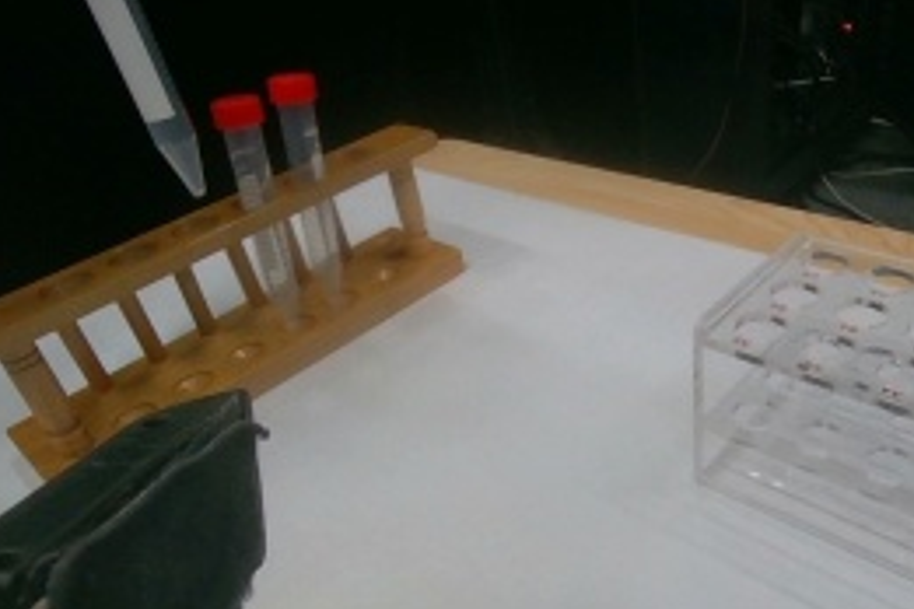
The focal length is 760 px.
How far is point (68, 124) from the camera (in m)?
0.964
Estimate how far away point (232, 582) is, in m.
0.081
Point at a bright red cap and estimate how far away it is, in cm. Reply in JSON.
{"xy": [292, 85], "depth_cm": 35.4}
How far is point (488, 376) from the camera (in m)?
0.372
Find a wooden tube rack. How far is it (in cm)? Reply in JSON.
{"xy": [239, 351], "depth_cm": 39.2}
